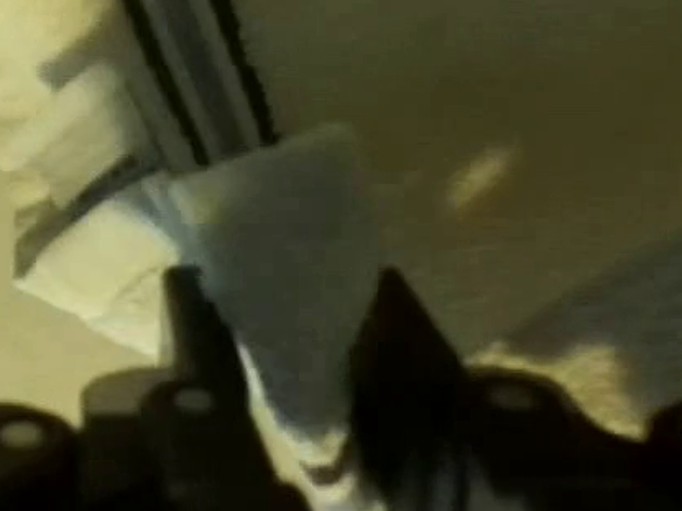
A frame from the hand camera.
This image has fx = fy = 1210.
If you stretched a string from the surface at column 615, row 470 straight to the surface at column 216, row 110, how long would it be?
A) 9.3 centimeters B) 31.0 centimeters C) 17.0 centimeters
A)
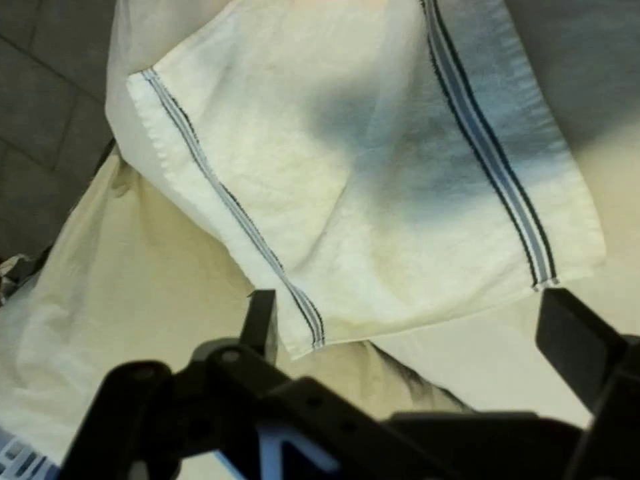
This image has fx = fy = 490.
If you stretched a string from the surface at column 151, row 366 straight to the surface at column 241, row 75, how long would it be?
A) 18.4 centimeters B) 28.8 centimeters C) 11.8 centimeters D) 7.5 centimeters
B)
